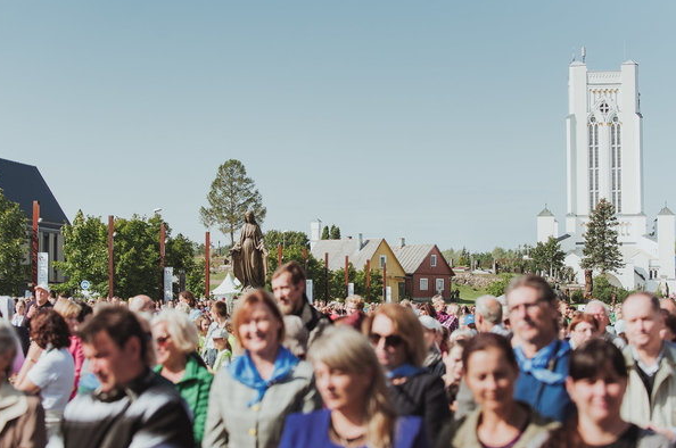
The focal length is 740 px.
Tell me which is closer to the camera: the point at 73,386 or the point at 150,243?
the point at 73,386

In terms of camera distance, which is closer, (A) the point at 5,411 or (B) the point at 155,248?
(A) the point at 5,411

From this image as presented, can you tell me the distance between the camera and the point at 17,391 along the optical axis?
408 centimetres

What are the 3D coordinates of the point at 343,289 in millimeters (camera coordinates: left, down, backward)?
(-477, 6137, -69793)

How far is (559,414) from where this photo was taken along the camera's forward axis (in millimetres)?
4054

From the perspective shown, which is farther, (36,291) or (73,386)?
(36,291)

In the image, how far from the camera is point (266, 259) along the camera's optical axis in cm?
1520

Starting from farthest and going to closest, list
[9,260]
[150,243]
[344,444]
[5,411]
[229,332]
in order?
[150,243] → [9,260] → [229,332] → [5,411] → [344,444]

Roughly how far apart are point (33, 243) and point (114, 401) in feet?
86.2

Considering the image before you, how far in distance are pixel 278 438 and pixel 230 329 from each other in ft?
18.3

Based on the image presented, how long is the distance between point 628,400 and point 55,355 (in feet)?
13.1

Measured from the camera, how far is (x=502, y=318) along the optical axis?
738 centimetres

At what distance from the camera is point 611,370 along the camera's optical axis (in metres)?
3.40

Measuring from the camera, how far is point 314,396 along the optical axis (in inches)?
163

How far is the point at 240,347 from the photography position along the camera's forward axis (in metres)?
4.64

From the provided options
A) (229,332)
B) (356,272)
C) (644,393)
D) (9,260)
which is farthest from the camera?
(356,272)

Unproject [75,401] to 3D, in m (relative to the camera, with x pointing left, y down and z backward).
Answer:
(1.29, 0.88, -3.66)

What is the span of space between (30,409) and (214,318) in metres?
7.38

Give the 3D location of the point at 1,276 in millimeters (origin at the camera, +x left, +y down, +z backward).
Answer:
(19744, 3109, -43495)

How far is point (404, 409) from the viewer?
397 centimetres

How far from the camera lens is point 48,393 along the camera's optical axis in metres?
5.23

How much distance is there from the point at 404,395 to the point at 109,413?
5.04 ft

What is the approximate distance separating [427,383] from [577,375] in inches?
34.8
